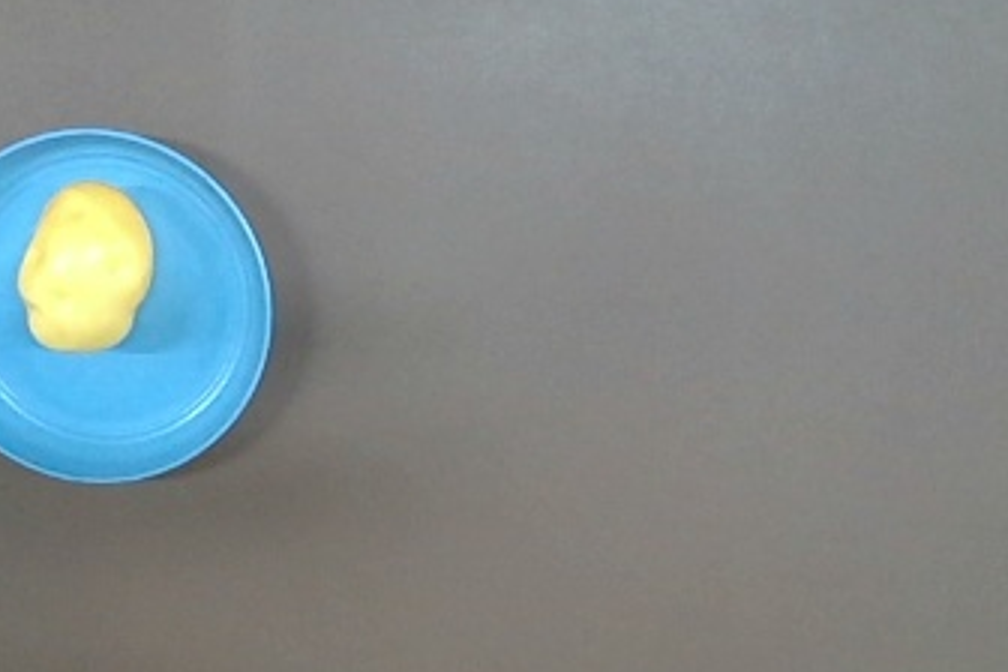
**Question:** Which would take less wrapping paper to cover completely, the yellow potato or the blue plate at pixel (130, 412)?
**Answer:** The yellow potato

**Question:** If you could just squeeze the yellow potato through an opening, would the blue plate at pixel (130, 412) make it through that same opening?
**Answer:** No

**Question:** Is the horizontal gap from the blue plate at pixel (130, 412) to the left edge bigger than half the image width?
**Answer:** No

